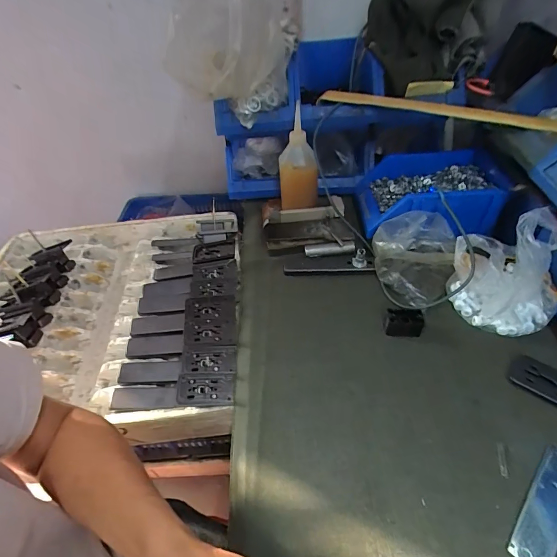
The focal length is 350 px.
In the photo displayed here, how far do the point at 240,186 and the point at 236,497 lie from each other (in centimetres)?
57.8

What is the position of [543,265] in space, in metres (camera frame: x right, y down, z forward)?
(0.340, -0.016, 0.444)

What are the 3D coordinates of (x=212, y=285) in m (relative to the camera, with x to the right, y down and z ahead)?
(-0.120, 0.012, 0.629)

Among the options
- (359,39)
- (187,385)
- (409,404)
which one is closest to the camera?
(409,404)

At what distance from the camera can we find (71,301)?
695 millimetres

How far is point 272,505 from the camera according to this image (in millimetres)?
378

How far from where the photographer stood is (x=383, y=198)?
0.703 m

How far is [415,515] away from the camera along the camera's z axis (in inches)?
14.48

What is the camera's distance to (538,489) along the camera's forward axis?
0.378 metres

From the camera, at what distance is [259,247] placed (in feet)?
2.232

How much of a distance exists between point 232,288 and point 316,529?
0.379 metres

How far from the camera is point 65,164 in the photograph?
125.6 cm

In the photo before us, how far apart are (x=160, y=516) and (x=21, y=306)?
1.623 feet

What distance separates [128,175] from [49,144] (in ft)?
0.979

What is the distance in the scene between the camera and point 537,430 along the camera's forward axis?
1.373 feet

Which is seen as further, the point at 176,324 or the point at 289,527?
the point at 176,324

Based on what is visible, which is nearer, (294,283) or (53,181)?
(294,283)

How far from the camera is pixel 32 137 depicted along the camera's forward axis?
122.0cm

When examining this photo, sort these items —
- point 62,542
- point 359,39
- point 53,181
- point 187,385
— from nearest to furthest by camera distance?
point 62,542 → point 187,385 → point 359,39 → point 53,181

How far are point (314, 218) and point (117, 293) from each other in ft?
1.498

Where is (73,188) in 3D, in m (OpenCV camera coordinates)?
(-0.792, -0.348, 1.333)

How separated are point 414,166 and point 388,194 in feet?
0.263

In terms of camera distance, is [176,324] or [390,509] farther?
[176,324]
